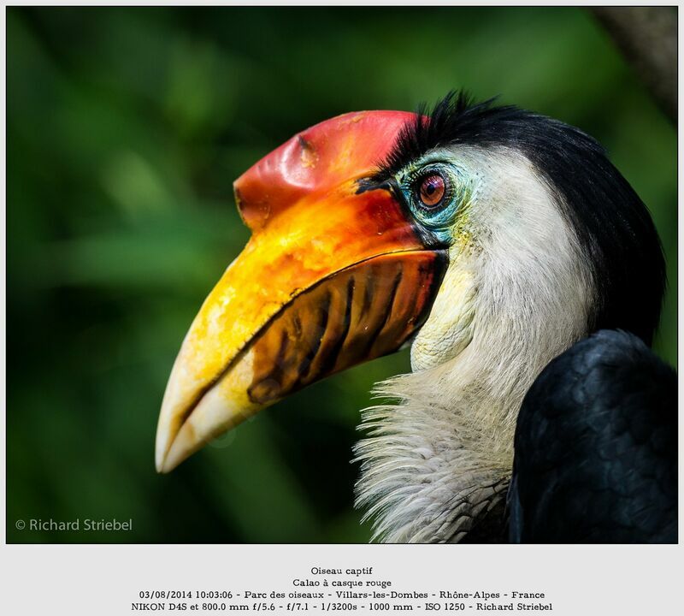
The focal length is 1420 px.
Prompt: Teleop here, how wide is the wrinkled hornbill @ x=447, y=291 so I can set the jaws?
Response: roughly 8.0 inches

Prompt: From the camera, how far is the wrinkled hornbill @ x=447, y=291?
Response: roughly 25.6 inches

